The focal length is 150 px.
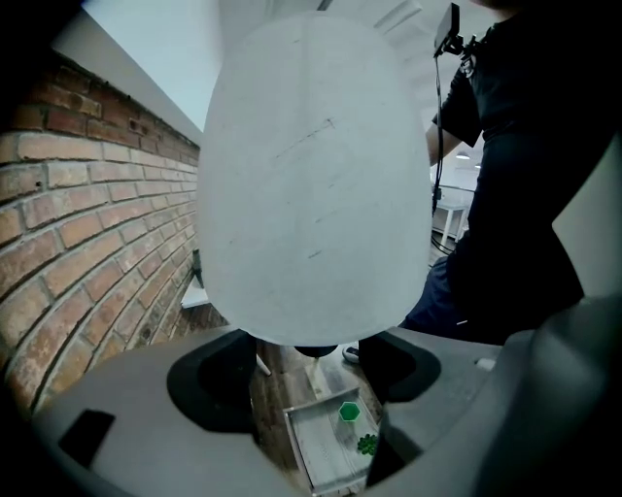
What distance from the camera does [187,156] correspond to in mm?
650

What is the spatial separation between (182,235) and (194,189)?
397 millimetres

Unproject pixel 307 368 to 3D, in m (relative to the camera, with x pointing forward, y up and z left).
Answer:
(0.838, -0.789, 0.016)

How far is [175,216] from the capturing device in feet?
1.72

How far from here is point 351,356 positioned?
810 mm

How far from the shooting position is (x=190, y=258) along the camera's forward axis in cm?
60.1

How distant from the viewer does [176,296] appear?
1.409 ft

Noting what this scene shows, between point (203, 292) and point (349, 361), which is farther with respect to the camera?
point (349, 361)

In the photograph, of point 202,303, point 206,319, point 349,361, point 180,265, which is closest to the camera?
point 202,303

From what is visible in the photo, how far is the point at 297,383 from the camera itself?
74.3 centimetres

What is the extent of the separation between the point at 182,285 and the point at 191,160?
0.81 metres

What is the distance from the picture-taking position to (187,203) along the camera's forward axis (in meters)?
0.65

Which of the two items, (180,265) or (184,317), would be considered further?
(180,265)

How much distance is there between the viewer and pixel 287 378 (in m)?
0.78

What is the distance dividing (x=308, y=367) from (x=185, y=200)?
1.26 metres

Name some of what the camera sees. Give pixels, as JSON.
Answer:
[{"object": "shade", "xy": [312, 184]}, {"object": "low tray", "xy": [326, 442]}]

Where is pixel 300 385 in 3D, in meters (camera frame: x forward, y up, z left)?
(0.732, -0.844, 0.058)

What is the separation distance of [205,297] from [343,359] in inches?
37.22
